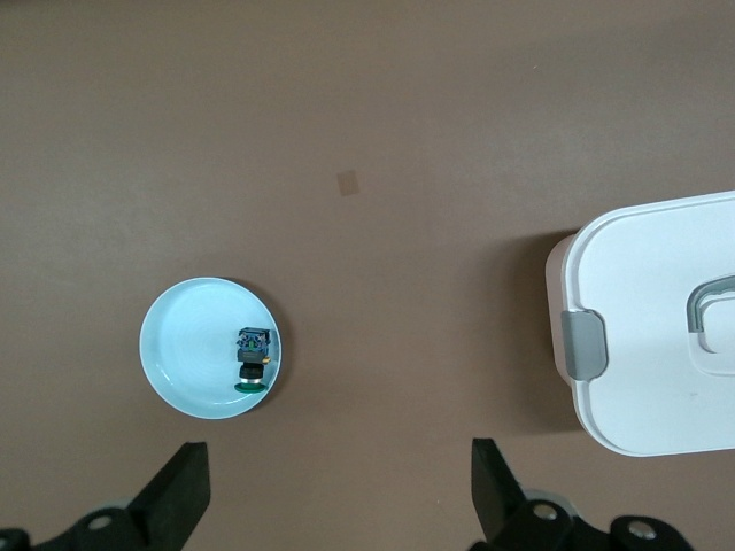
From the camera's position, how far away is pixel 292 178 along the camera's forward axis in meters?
0.560

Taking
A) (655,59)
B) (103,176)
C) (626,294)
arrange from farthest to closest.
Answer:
(103,176), (655,59), (626,294)

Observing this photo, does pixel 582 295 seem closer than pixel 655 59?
Yes

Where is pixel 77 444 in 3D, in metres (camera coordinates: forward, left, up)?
(0.609, 0.405, -0.227)

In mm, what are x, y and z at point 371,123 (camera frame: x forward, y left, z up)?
(549, 0, 194)

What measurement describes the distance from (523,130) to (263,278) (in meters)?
0.372

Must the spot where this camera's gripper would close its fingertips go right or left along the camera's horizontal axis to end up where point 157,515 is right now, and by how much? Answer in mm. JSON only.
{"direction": "left", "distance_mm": 45}

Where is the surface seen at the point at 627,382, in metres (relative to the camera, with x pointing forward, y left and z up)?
(0.404, -0.235, -0.094)

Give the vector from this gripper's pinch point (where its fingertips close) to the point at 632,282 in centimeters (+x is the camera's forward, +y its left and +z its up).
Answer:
(23.2, -24.4, 6.0)

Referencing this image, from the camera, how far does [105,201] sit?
57.7 centimetres

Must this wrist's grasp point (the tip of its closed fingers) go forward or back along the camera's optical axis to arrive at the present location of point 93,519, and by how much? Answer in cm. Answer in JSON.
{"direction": "back", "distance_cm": 6.1}

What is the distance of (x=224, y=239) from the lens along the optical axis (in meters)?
0.572

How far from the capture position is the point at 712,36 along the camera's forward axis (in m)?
0.518

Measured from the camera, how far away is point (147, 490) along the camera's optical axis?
11.7cm

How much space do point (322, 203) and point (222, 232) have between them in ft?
0.442

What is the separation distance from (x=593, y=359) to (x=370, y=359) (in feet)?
0.876

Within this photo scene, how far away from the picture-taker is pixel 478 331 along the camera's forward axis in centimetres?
56.3

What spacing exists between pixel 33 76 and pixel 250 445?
1.828ft

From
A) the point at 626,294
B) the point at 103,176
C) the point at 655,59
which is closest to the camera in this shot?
the point at 626,294

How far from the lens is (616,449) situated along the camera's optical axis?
0.414 meters

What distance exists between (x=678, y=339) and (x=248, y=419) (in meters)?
0.499

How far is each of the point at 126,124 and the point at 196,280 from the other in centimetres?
22.1

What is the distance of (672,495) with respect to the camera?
22.26 inches

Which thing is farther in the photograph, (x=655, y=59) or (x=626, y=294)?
(x=655, y=59)

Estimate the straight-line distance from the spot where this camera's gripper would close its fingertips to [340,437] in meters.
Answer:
0.447

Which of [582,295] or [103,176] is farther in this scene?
[103,176]

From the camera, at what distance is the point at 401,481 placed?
0.586 metres
